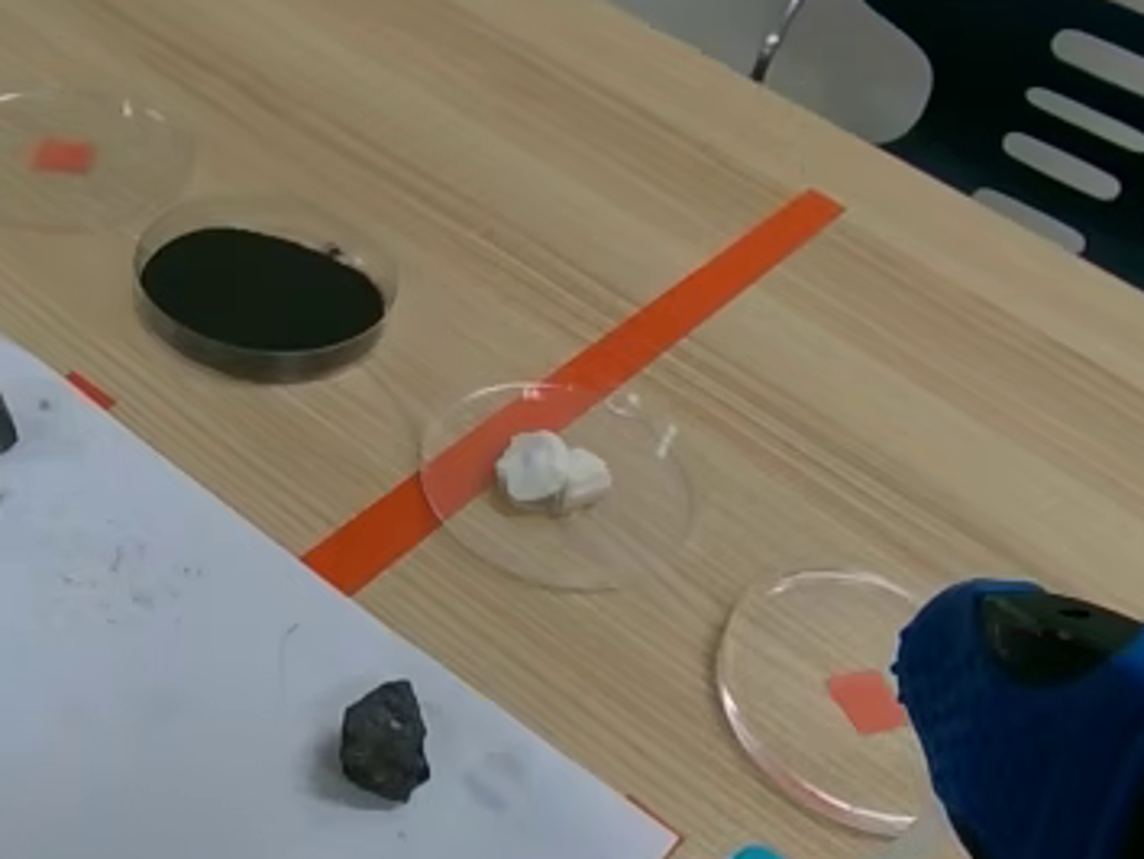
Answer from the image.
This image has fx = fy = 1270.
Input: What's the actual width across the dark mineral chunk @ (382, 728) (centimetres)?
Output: 2.0 centimetres
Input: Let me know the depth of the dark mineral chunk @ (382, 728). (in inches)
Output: 12.2 inches
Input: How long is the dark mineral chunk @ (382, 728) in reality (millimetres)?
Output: 28 millimetres
